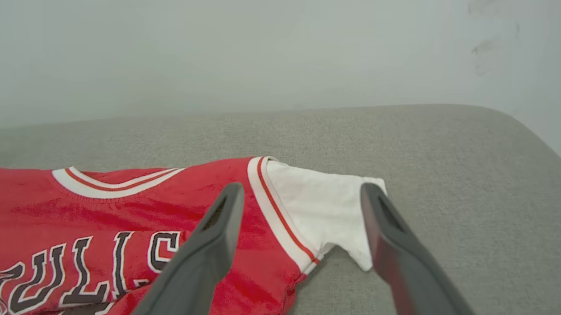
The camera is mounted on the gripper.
| depth to the spot at (75,122) | 47.0 cm |
| viewer distance to the pale wall at pixel (215,34) | 55.8 cm |
| dist the pale wall at pixel (215,34) to the spot at (414,193) | 45.7 cm |
| the spot at (414,193) distance to camera | 27.6 cm |
| the spot at (119,28) camera depth | 56.3 cm |
| Distance (the spot at (464,28), the spot at (220,99)) | 48.6 cm |
